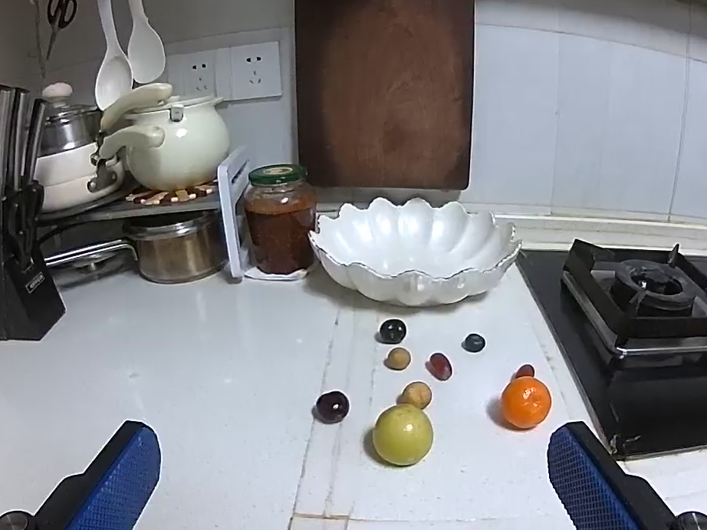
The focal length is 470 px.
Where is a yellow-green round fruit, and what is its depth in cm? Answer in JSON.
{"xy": [403, 428], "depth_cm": 34.3}
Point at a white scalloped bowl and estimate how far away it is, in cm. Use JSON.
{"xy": [403, 255], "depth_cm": 69.6}
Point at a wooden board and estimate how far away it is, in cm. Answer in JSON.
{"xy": [382, 34], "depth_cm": 61.5}
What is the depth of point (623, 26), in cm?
58.4
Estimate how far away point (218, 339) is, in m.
0.526
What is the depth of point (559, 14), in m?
0.592
